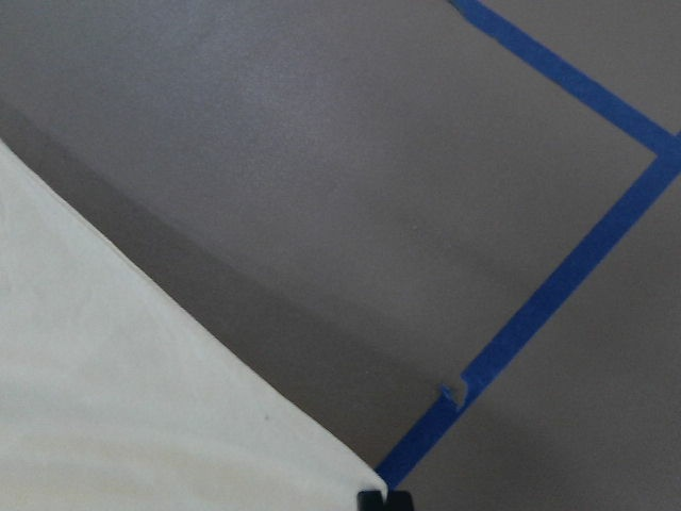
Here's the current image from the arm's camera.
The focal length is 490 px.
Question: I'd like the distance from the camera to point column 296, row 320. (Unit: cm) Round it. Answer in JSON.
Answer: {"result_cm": 20}

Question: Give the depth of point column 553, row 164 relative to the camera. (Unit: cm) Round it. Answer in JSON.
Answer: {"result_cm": 20}

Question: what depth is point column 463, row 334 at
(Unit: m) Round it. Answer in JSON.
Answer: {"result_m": 0.19}

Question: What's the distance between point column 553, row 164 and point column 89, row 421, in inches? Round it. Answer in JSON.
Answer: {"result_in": 9}

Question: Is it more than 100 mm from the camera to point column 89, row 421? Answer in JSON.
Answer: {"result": true}

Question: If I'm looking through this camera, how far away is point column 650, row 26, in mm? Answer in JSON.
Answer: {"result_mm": 200}

